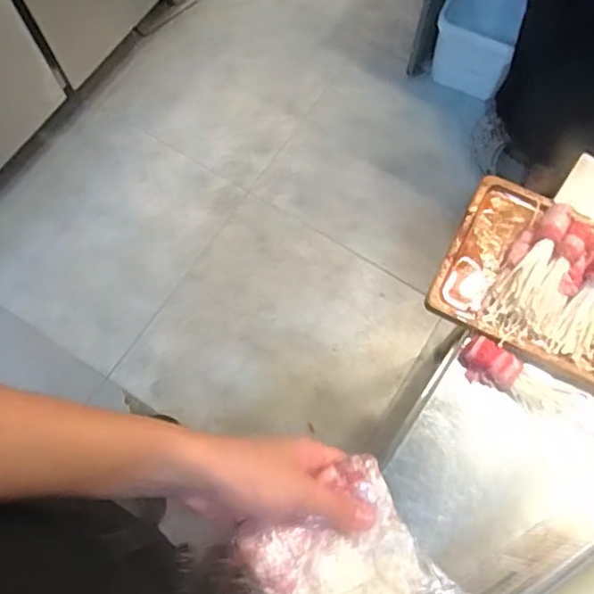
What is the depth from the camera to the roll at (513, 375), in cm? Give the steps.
Opposite edges: (464, 345), (567, 410)
Actual size across the view ≈ 12.6 cm
Size in the image = √((567 - 464)² + (410 - 345)²) = 122 px
Focal length ≈ 600 px
Depth = focal length × actual size / size in the image = 600 × 12.6 / 122 = 62.0 cm
